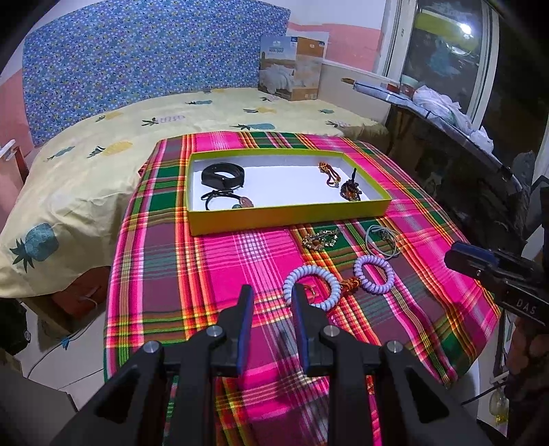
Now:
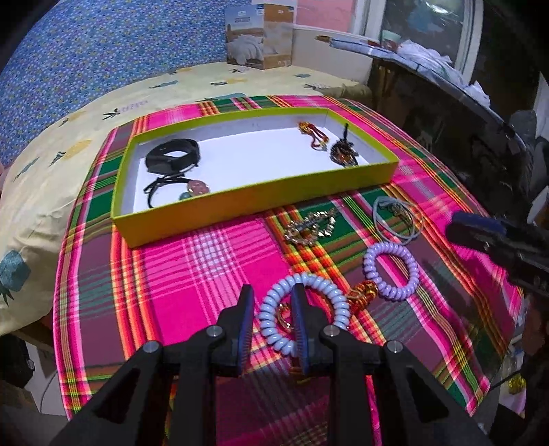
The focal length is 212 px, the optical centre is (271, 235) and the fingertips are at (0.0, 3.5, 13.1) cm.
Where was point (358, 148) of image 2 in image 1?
[362, 187]
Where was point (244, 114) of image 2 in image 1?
[278, 151]
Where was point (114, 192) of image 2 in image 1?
[186, 194]
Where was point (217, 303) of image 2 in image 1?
[255, 277]
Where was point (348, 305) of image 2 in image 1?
[340, 289]
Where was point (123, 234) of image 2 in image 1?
[188, 225]
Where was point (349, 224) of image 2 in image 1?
[347, 241]
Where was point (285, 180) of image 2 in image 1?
[307, 206]
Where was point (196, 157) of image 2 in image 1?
[242, 180]
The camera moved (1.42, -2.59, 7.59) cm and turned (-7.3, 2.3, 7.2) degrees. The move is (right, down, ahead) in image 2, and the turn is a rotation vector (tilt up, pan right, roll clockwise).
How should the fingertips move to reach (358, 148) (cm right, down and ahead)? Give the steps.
Match in image 1: (362, 187)
Lens distortion: too large to triangulate
Depth ≈ 25.0 cm
Right of the camera ≈ 11.7 cm
Down from the camera ≈ -11.8 cm
From the fingertips = (right, down, depth) − fingertips = (11.7, -11.8, 25.0) − (0.0, 3.5, 13.1) = (11.7, -15.3, 11.9) cm
Between the fingers? no
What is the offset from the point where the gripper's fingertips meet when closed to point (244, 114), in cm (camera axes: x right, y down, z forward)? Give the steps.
Match in image 1: (278, 151)
Lens distortion: too large to triangulate
Depth ≈ 23.9 cm
Right of the camera ≈ -3.5 cm
Down from the camera ≈ -15.7 cm
From the fingertips = (right, down, depth) − fingertips = (-3.5, -15.7, 23.9) − (0.0, 3.5, 13.1) = (-3.5, -19.2, 10.8) cm
Between the fingers? no
